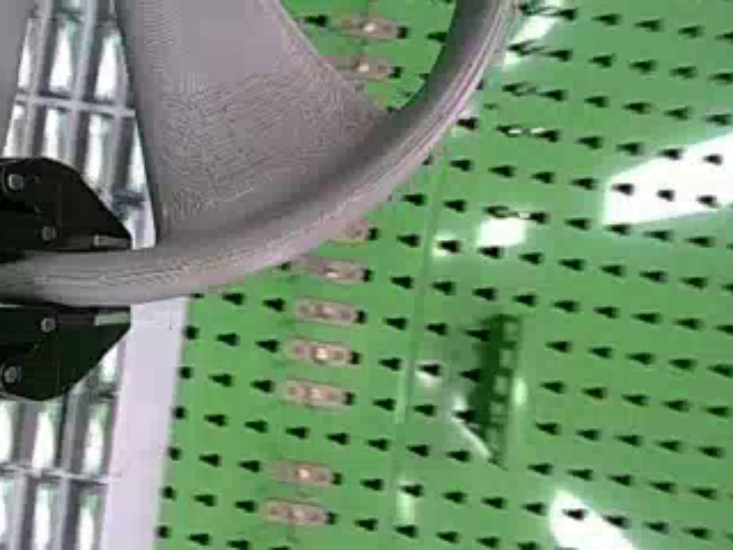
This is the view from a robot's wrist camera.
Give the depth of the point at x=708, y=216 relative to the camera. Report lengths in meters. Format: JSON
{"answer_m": 0.618}
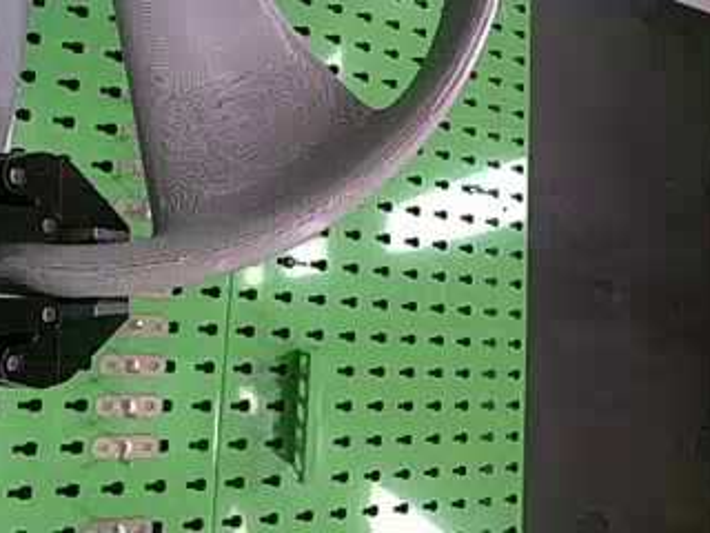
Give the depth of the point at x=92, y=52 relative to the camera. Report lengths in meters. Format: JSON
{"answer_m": 0.591}
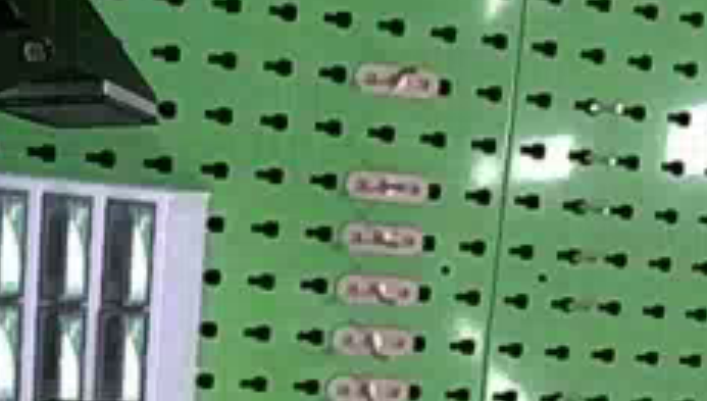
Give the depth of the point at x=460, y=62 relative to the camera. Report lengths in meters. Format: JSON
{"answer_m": 0.633}
